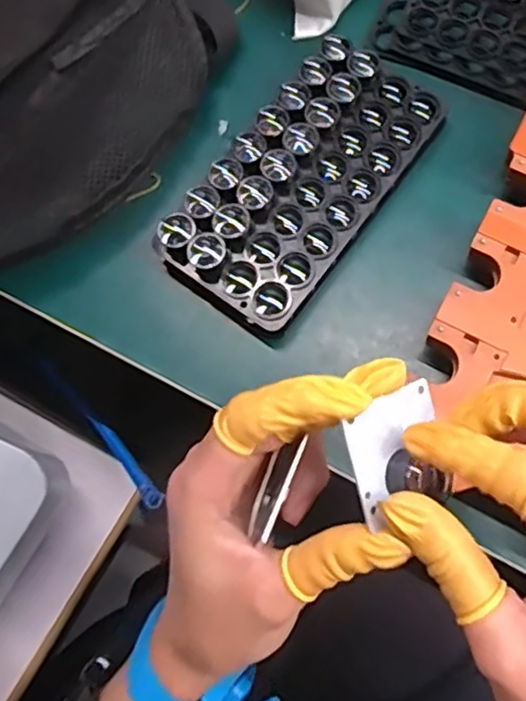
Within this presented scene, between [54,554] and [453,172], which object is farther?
[54,554]

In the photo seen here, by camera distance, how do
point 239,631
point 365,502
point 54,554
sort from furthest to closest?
point 54,554 → point 239,631 → point 365,502

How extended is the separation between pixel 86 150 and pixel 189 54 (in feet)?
0.321

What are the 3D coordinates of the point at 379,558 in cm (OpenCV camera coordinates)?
(4.3, 7.2, 24.2)

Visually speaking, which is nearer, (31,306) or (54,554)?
(31,306)

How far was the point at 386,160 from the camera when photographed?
413 millimetres

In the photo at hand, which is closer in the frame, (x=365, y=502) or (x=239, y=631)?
(x=365, y=502)

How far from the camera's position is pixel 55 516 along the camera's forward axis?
1.917 ft

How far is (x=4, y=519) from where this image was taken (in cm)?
53.1

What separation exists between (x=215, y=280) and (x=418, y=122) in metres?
0.169

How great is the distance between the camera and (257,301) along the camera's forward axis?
0.400 m

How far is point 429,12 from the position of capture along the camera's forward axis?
0.439 m

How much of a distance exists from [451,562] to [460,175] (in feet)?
0.914

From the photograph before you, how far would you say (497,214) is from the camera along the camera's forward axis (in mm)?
375

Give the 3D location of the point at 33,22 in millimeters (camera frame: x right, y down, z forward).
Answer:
(-154, -225, 445)

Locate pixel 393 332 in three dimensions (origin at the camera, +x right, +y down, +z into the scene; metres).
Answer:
(0.082, -0.013, 0.404)

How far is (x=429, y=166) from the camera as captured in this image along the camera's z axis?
424 millimetres

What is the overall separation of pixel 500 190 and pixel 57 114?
0.980 ft

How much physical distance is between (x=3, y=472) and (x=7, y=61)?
29.2 cm

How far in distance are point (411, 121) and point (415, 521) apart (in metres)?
0.283

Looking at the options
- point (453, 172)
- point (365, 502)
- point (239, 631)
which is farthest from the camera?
point (453, 172)

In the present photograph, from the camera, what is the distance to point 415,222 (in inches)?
16.57

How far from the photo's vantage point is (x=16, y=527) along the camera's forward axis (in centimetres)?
53.7
